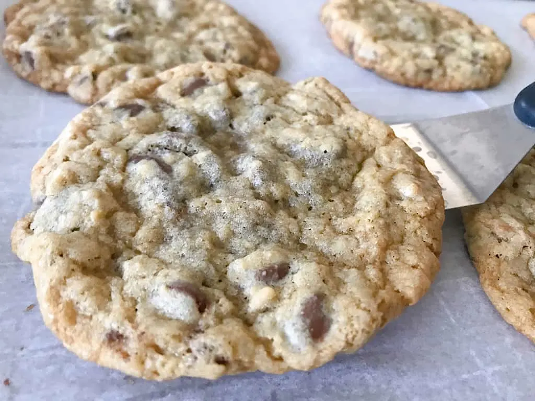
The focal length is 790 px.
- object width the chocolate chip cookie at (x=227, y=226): 9.4cm.
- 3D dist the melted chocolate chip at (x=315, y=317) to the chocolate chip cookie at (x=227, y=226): 2.9cm.
